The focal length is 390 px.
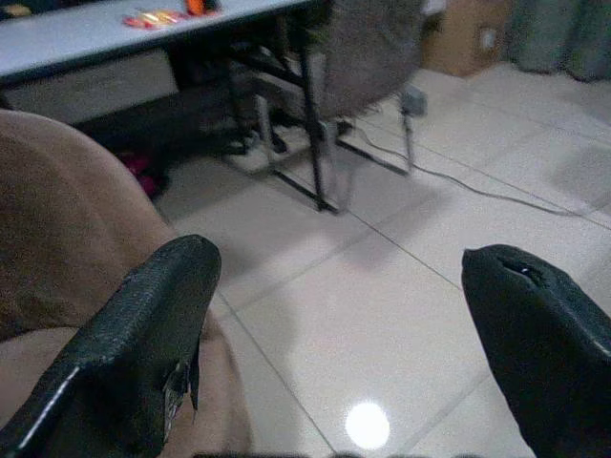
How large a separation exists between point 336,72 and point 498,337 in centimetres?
107.0

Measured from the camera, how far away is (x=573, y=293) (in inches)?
2.82

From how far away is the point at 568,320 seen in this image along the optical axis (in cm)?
6.6

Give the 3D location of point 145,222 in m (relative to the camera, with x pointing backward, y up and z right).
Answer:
(-0.532, 0.010, -0.227)

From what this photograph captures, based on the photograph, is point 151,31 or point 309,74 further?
point 309,74

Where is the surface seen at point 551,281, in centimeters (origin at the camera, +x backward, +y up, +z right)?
(-7.3, -1.0, 4.5)

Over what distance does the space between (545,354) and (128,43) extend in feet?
3.022

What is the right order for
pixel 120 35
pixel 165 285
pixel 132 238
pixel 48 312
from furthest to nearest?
pixel 120 35 > pixel 48 312 > pixel 132 238 > pixel 165 285

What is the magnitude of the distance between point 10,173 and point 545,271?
26.75 inches

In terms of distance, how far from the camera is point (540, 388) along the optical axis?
7.2cm

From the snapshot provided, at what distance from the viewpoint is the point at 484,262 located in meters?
0.089

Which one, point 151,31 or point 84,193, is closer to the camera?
point 84,193

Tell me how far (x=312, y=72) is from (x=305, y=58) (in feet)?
0.221

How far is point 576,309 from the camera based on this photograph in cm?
6.7

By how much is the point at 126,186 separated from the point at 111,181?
0.069 feet

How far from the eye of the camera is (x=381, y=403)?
0.880m

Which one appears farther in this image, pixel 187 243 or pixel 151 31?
pixel 151 31

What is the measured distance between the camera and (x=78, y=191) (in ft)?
1.749

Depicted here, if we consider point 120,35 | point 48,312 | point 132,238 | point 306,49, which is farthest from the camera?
point 306,49

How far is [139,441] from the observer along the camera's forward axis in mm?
66

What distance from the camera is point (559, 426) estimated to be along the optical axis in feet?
0.221

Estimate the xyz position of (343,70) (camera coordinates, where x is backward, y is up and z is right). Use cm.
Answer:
(-105.6, 43.6, 8.9)

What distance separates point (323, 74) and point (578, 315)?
3.635 ft
